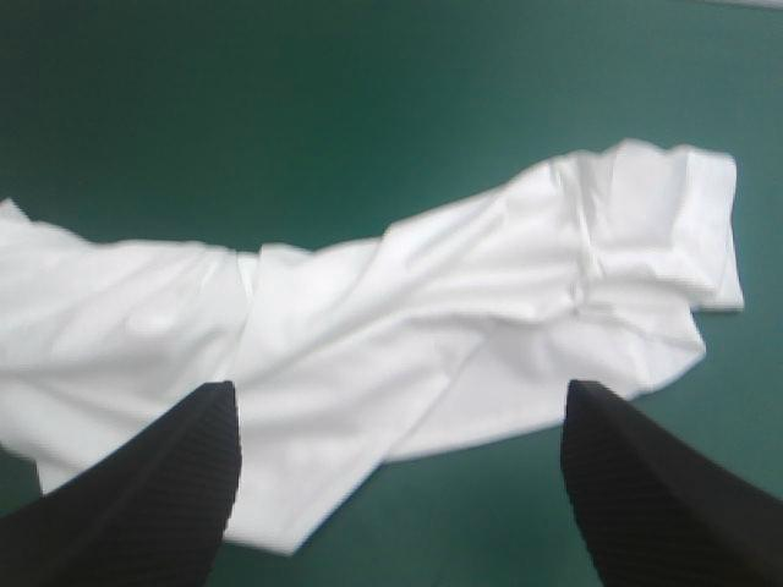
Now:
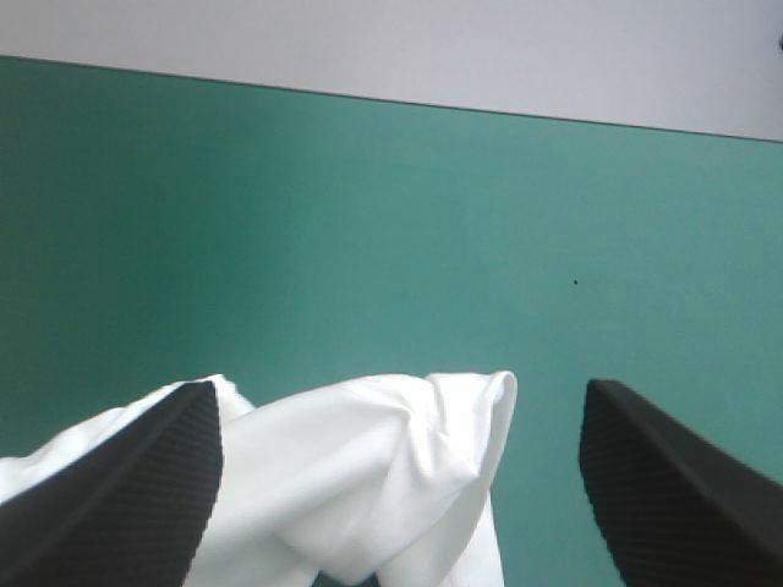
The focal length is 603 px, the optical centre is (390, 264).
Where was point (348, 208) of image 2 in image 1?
[627, 81]
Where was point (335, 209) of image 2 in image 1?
[615, 82]
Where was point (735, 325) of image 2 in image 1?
out of view
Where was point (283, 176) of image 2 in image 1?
[566, 49]
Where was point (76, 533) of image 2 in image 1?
on the gripper
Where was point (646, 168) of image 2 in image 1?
out of view
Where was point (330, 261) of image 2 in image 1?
[607, 131]
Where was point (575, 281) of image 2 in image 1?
out of view
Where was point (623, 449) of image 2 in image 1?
on the gripper
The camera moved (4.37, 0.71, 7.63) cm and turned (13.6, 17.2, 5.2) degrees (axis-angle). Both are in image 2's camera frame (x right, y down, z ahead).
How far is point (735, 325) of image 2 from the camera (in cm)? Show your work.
Match in image 1: out of view, so can't triangulate
Depth ≈ 31.5 cm
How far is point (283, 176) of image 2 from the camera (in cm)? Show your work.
Match in image 1: (566, 49)
Lens distortion: small
With the camera's turn undone = (566, 49) rotated by (-13.6, -17.2, -5.2) degrees = (363, 200)
Disparity in x = 363 - 283 = 80 px
Pixels from centre = 363 - 390 = -27 px
Depth = (focal length · move right - pixels from centre · move ahead) / disparity = (603 · 4.37 - (-27) · 7.63) / 80 = (2635.11 - (-206.01)) / 80 = 2841.12 / 80 = 35.5 cm
